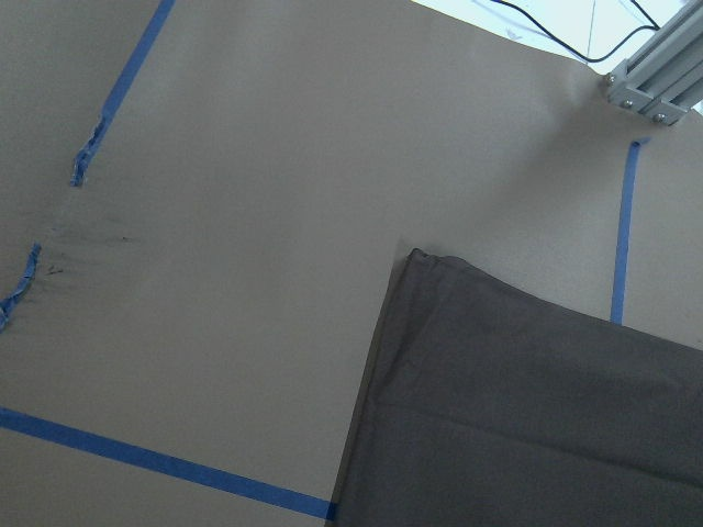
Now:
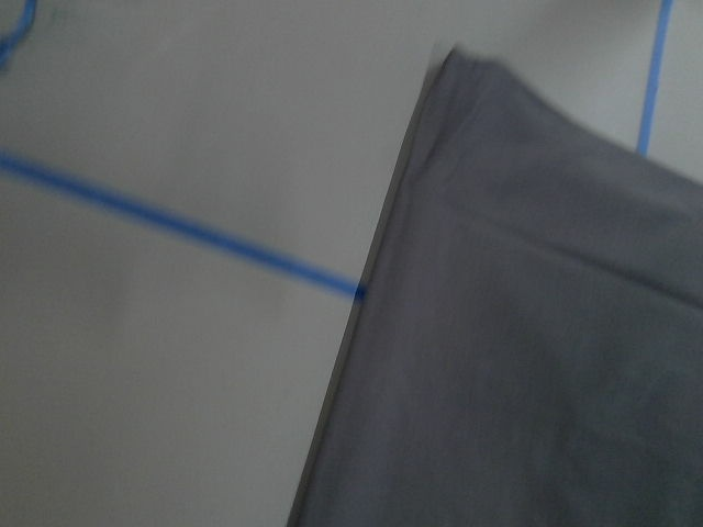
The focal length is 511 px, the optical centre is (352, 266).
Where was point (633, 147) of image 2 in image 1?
[606, 317]
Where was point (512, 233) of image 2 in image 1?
[483, 431]
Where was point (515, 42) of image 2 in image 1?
[475, 231]
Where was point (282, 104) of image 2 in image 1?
[250, 332]
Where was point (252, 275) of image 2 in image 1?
[223, 510]
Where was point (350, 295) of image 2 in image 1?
[321, 519]
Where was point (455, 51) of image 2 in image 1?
[415, 253]
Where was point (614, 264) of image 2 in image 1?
[595, 449]
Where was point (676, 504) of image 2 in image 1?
out of view
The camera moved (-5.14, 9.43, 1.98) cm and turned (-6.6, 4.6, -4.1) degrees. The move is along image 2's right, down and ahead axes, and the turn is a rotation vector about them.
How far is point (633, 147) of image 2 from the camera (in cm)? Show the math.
In image 1: (606, 317)
Lens distortion: small
With the camera's turn undone = (606, 317) rotated by (6.6, -4.6, 4.1) degrees = (553, 273)
Shift in y = 273 - 147 = 126 px
Pixels from centre = 273 - 266 = 7 px
Depth = (focal length * move down - pixels from centre * move ahead) / shift = (511 * 9.43 - 7 * 1.98) / 126 = (4818.73 - 13.86) / 126 = 4804.87 / 126 = 38.1 cm
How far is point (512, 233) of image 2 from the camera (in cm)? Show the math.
In image 1: (483, 431)
Lens distortion: small
With the camera's turn undone = (483, 431) rotated by (6.6, -4.6, 4.1) degrees = (427, 373)
Shift in y = 373 - 233 = 140 px
Pixels from centre = 373 - 266 = 107 px
Depth = (focal length * move down - pixels from centre * move ahead) / shift = (511 * 9.43 - 107 * 1.98) / 140 = (4818.73 - 211.86) / 140 = 4606.87 / 140 = 32.9 cm
